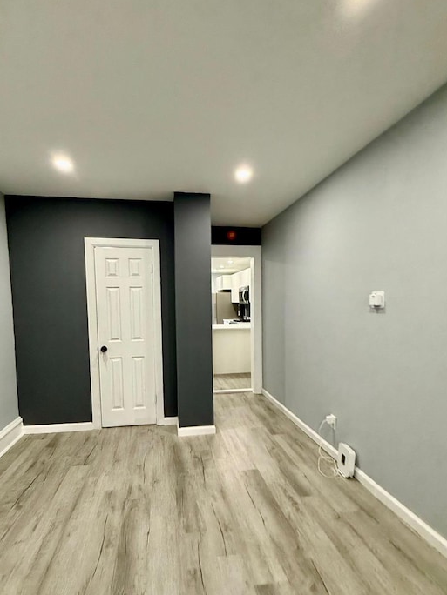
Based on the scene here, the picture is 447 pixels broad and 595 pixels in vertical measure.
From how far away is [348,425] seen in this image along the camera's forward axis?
2316 millimetres

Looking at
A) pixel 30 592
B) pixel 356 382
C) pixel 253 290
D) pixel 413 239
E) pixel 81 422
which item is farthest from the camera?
pixel 253 290

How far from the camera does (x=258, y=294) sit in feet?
14.2

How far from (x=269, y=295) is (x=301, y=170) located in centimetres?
179

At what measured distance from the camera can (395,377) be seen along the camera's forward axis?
1.91 metres

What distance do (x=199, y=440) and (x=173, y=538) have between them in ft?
4.13

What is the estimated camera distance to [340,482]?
212cm

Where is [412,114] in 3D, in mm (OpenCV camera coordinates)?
(1101, -1059, 1898)

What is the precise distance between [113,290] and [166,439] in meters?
1.74

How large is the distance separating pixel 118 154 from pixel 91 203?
1.08 m

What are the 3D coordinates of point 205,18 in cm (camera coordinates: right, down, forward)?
(-9, -113, 129)

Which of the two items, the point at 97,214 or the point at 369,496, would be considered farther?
the point at 97,214

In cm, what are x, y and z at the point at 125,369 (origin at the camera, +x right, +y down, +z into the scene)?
(-116, 86, 312)

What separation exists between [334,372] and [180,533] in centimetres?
175

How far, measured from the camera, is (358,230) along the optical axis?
2.32 m

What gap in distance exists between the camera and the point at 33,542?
1.43 metres

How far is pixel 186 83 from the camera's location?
1.61 meters

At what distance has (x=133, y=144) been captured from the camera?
2.13 meters

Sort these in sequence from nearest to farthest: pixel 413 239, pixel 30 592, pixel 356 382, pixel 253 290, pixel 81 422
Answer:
pixel 30 592 < pixel 413 239 < pixel 356 382 < pixel 81 422 < pixel 253 290

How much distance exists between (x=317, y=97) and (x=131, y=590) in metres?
2.76

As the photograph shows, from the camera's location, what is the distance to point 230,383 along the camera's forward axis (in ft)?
16.0

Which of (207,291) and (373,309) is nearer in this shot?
(373,309)

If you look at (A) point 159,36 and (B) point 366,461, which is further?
(B) point 366,461
